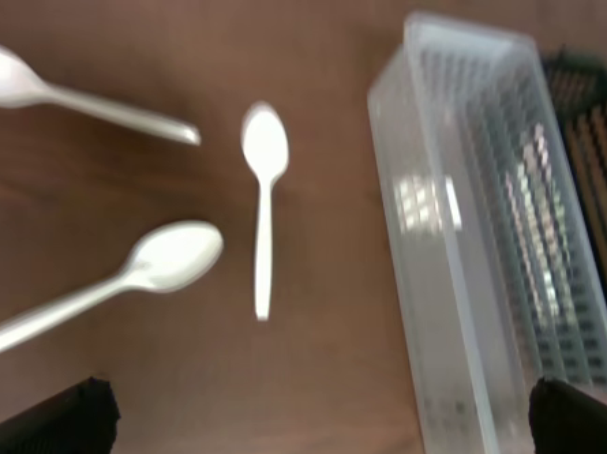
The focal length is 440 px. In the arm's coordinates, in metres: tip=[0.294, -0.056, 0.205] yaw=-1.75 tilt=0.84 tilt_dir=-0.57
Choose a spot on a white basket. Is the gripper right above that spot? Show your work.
White basket: at (495, 270)
Going straight down, the gripper lands at: (185, 389)
Gap right in the image: about 0.259 m
Gap up in the image: about 0.103 m
Image right, in the arm's axes = (cos(yaw), sin(yaw)) = (cos(-1.75), sin(-1.75)) = (-0.178, -0.984)
Image up, in the arm's axes = (-sin(yaw), cos(yaw)) = (0.984, -0.178)
Move = gap right * image right + gap up * image up = 0.259 * (-0.178, -0.984) + 0.103 * (0.984, -0.178) = (0.055, -0.273) m
New position = tip + move = (0.294, -0.056) + (0.055, -0.273) = (0.349, -0.329) m
Length of the move = sqrt(0.055^2 + (-0.273)^2) = 0.278 m
Lined up (within 0.02 m)? 0.278 >= 0.02, so no
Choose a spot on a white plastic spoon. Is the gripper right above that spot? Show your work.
White plastic spoon: at (173, 256)
Going straight down, the gripper lands at: (185, 389)
Gap right in the image: about -0.016 m
Gap up in the image: about 0.083 m
Image right, in the arm's axes = (cos(yaw), sin(yaw)) = (cos(-1.75), sin(-1.75)) = (-0.178, -0.984)
Image up, in the arm's axes = (-sin(yaw), cos(yaw)) = (0.984, -0.178)
Move = gap right * image right + gap up * image up = -0.016 * (-0.178, -0.984) + 0.083 * (0.984, -0.178) = (0.085, 0.001) m
New position = tip + move = (0.294, -0.056) + (0.085, 0.001) = (0.379, -0.055) m
Length of the move = sqrt(0.085^2 + 0.001^2) = 0.085 m
Lined up (within 0.02 m)? 0.085 >= 0.02, so no
